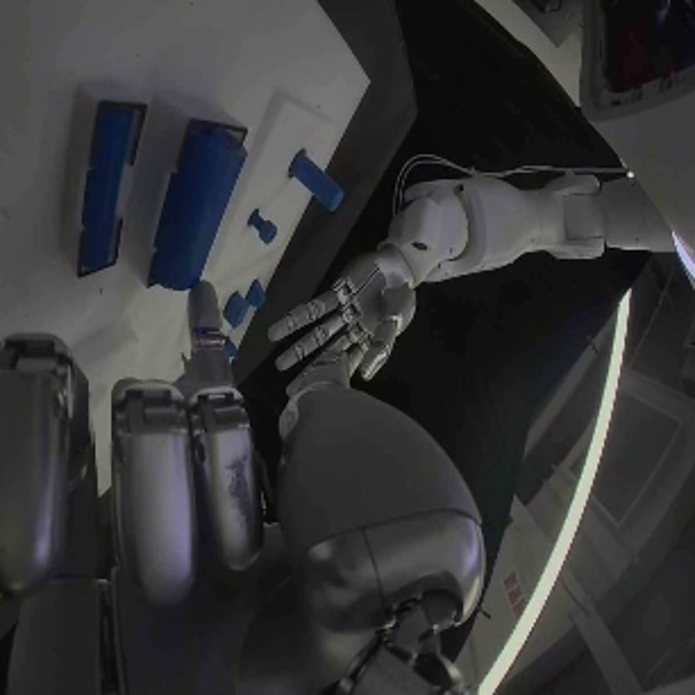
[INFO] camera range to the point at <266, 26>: 119 mm.
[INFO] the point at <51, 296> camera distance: 89 mm.
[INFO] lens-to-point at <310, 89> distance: 193 mm.
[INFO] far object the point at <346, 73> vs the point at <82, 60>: The point at <346, 73>.
